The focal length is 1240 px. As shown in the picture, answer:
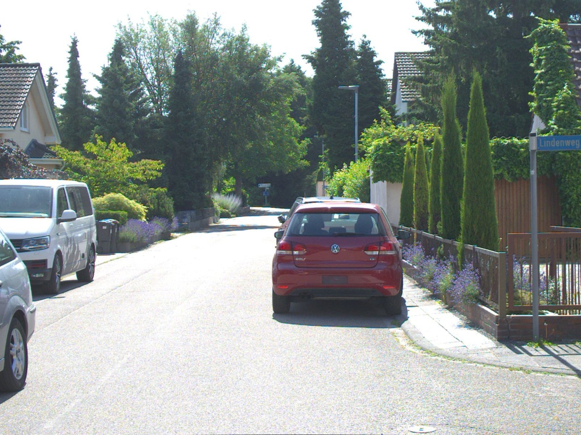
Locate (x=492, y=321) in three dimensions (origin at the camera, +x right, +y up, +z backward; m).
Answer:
(2.28, -1.16, -14.04)

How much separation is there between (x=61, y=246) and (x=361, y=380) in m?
10.7

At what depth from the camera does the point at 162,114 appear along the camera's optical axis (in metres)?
66.3

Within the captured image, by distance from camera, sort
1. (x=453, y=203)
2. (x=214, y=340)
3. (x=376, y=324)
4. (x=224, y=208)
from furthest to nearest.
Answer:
(x=224, y=208), (x=453, y=203), (x=376, y=324), (x=214, y=340)

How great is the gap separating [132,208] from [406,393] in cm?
2789

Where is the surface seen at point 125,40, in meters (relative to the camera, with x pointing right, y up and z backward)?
(-8.09, 8.66, -61.01)

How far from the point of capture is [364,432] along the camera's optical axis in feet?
27.1

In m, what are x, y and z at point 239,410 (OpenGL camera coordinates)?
(-0.37, -1.40, -9.07)

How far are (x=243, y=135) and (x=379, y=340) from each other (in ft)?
177

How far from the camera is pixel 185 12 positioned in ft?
221

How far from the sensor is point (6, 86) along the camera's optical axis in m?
45.4

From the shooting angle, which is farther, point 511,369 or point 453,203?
point 453,203

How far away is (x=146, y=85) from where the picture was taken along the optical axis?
60.7 meters

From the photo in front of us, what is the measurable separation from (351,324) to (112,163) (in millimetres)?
32982

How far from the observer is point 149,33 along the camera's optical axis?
6573 cm

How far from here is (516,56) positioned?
168 ft

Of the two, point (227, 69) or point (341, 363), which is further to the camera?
point (227, 69)

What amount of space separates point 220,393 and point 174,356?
7.83ft

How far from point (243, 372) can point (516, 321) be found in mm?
3406

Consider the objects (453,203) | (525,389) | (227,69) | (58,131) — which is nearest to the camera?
(525,389)

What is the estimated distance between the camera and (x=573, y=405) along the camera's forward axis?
31.0 feet

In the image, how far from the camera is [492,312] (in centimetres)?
1419

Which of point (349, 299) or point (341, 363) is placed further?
point (349, 299)
